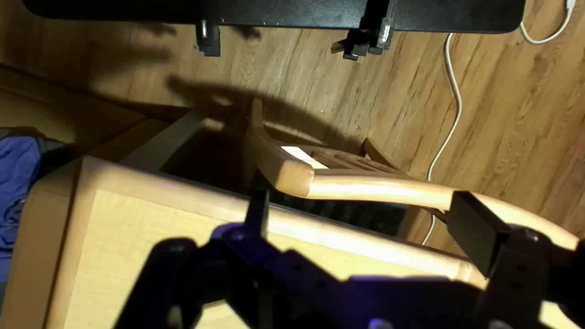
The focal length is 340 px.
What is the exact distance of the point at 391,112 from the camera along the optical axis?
1254mm

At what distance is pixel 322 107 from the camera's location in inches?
47.60

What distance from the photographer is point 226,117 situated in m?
1.167

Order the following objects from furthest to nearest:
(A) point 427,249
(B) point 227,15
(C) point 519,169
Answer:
(C) point 519,169, (A) point 427,249, (B) point 227,15

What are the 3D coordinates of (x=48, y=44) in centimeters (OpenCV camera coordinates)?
(-75.7, -37.3, 103.2)

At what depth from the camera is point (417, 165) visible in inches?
52.71

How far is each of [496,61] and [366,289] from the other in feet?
4.759

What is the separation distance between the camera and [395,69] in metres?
1.209

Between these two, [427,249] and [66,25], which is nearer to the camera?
[427,249]

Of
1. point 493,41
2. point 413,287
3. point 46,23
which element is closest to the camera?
point 413,287

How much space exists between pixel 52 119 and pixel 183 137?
1.029 feet

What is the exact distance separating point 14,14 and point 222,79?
62.5 cm

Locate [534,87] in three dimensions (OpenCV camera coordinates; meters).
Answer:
(0.941, -0.304, 1.319)

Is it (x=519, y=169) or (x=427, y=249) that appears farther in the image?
(x=519, y=169)

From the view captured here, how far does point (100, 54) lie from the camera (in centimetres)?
106.0

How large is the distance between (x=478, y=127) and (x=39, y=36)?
1.552m

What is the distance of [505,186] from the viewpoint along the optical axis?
143.4cm

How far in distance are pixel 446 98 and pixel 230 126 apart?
81.4cm

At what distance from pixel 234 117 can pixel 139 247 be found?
0.800 meters

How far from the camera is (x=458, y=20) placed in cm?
44.6

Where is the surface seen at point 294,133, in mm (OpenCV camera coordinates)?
(-3, -117, 1221)

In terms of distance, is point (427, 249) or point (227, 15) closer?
point (227, 15)

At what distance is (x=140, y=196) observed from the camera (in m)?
0.403
